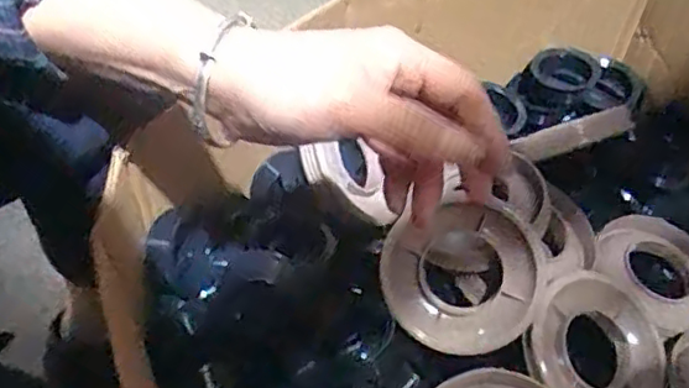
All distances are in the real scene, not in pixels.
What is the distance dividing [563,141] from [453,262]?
0.15m

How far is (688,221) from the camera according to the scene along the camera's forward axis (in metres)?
0.77

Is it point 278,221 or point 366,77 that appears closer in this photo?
point 366,77

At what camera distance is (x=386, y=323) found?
58.5cm

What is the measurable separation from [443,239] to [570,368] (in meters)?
0.14

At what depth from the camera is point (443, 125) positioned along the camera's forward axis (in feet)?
1.07

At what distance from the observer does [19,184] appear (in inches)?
17.77

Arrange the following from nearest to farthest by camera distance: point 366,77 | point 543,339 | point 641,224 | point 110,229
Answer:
point 366,77, point 110,229, point 543,339, point 641,224

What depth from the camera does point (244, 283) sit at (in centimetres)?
58.5

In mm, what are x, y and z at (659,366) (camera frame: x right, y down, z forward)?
(254, 139, 584)

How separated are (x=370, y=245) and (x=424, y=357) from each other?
0.325 ft

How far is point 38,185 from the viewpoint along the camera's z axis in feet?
1.48

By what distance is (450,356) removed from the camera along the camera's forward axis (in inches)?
22.47

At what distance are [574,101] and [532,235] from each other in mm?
240

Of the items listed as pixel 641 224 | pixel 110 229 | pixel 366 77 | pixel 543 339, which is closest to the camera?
pixel 366 77

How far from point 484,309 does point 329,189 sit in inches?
6.21

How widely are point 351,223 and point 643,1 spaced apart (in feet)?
1.27

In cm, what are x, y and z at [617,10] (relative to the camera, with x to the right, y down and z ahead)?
(27.7, -18.6, 72.9)

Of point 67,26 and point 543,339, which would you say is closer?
point 67,26

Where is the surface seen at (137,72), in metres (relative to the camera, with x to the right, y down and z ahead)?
(-0.099, -0.059, 0.352)

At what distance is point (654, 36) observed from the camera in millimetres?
759

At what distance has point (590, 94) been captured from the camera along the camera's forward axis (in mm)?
741

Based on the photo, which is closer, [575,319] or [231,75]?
[231,75]
